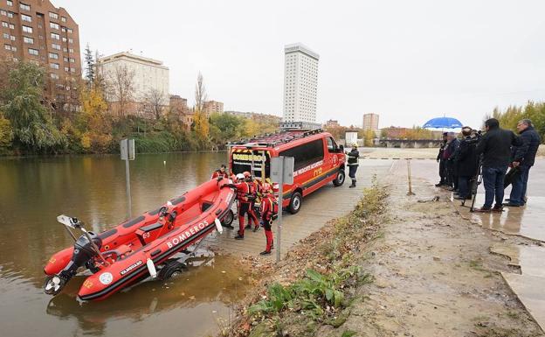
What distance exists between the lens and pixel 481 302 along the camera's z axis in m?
3.18

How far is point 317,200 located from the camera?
1153 cm

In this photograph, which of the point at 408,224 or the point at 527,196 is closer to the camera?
the point at 408,224

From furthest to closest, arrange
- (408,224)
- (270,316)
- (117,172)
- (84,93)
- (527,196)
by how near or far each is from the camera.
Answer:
(84,93), (117,172), (527,196), (408,224), (270,316)

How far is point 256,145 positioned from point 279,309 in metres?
6.14

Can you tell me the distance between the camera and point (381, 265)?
4.25m

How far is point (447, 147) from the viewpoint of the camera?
9477 millimetres

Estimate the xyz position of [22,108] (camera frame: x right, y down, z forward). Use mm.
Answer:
(-27747, -6586, 32750)

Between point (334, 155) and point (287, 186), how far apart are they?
4.26m

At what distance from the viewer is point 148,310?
4754 millimetres

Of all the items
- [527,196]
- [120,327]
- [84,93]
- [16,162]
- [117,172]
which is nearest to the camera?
[120,327]

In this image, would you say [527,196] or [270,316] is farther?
[527,196]

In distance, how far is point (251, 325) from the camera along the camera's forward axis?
3566 millimetres

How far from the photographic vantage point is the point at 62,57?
55.6 m

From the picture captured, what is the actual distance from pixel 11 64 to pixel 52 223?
3844 cm

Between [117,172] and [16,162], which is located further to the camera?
[16,162]

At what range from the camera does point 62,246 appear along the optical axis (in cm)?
730

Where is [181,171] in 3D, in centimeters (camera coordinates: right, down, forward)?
(-750, 22, 2428)

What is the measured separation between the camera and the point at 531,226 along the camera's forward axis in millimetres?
5574

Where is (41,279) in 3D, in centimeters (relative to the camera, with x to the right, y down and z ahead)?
(-444, 213, 568)

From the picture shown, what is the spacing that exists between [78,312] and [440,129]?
12921 millimetres

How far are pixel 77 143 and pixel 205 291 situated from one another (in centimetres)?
4215

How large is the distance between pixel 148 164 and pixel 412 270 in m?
29.7
